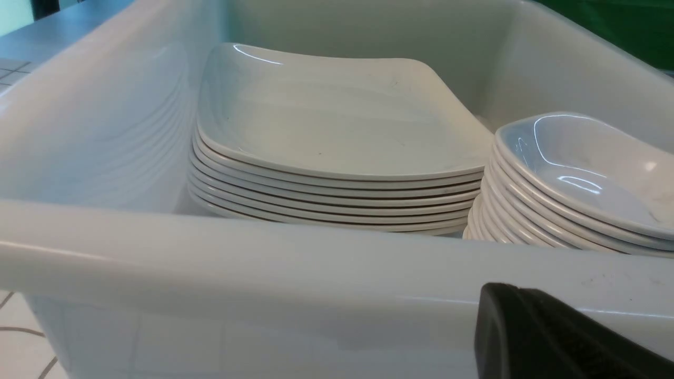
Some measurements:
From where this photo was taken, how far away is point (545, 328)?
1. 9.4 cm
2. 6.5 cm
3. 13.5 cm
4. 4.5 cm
1

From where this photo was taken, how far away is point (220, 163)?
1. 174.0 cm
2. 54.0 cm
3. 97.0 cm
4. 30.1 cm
4

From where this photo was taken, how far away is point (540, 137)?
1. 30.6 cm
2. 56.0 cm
1

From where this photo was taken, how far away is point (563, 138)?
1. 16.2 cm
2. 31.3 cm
2

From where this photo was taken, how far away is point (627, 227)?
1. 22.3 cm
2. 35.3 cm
1

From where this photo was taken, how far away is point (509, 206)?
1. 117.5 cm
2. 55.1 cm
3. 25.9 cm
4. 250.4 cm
3

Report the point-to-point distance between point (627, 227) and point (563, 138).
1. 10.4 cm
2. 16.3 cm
1

